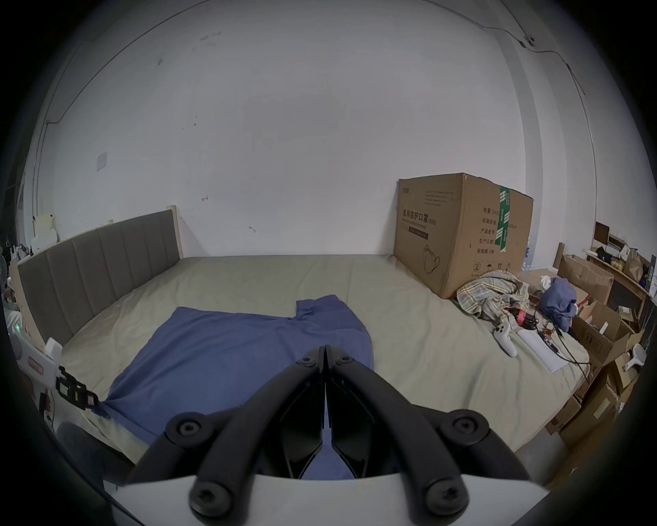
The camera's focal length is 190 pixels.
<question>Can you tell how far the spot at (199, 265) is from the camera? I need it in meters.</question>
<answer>I'd estimate 1.005 m.</answer>
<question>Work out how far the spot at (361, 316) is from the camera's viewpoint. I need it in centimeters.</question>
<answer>Roughly 59.5 cm from the viewpoint.</answer>
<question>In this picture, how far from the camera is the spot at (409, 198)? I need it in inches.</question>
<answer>Close to 38.7 in.</answer>
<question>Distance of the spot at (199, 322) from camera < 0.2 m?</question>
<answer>No.</answer>
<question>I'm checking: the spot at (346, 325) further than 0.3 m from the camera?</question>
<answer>Yes.</answer>
